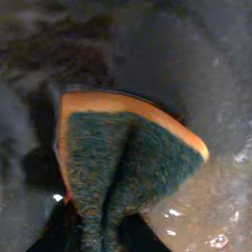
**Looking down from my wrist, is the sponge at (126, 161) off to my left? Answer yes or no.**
no

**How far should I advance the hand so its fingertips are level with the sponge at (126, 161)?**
around 0.009 meters

